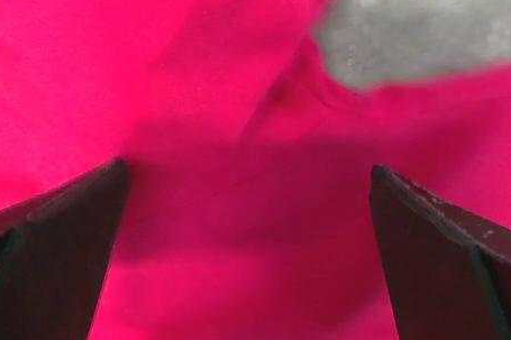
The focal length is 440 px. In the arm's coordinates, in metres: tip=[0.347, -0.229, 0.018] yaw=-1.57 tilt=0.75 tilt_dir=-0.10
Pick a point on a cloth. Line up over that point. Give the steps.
Cloth: at (89, 25)
Going straight down, the gripper lands at: (245, 169)
Offset right in the picture ≈ -0.050 m
Offset up in the picture ≈ 0.048 m
Picture right, in the arm's axes = (cos(yaw), sin(yaw)) = (cos(-1.57), sin(-1.57)) = (0.001, -1.000)
Picture up, in the arm's axes = (-sin(yaw), cos(yaw)) = (1.000, 0.001)
Move = offset right · picture right + offset up · picture up = -0.050 · (0.001, -1.000) + 0.048 · (1.000, 0.001) = (0.048, 0.050) m
New position = tip + move = (0.347, -0.229) + (0.048, 0.050) = (0.395, -0.179) m
Length of the move = √(0.048² + 0.050²) = 0.069 m
Lined up to begin with (within 0.02 m)? 0.069 ≥ 0.02, so no
